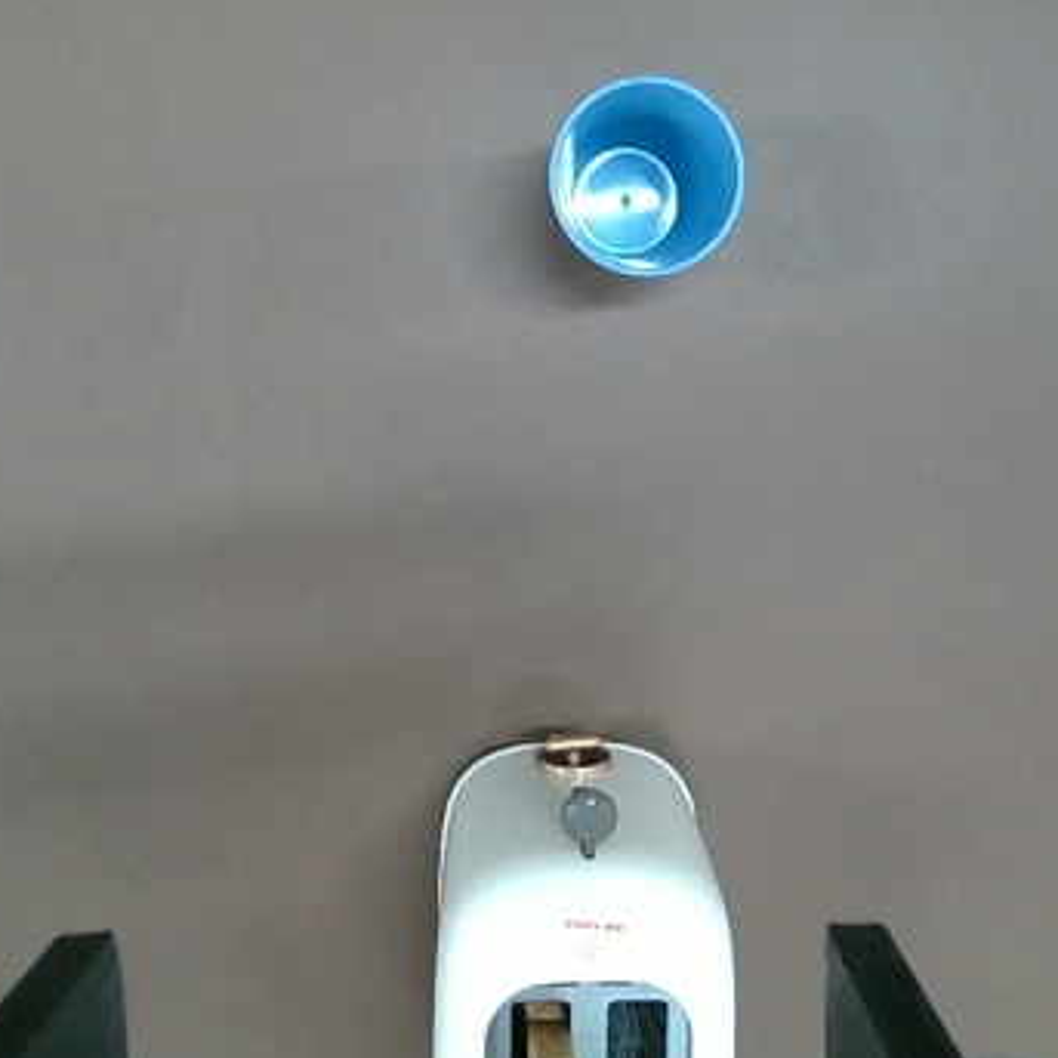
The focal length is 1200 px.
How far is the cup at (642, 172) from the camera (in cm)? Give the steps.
Actual size ≈ 8.9 cm
Endpoints: (577, 107), (714, 244)
Apparent size = √((714 − 577)² + (244 − 107)²) = 194 px
Depth = focal length × actual size ÷ apparent size = 1200 × 8.9 ÷ 194 = 55.1 cm
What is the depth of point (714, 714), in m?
0.652
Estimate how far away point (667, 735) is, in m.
0.654
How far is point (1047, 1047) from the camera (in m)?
0.692
